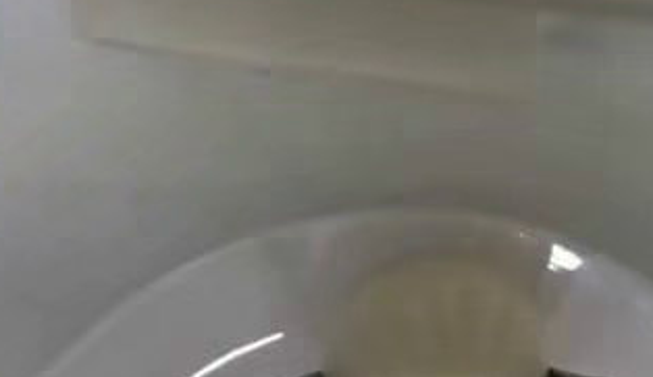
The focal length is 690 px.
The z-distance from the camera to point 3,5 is 10.3 in.
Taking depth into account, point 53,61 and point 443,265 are 6.2 in apart.
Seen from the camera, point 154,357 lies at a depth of 9.1 in.
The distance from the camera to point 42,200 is 10.0 in.
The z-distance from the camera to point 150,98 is 10.1 in.
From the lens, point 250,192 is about 10.0 in away.
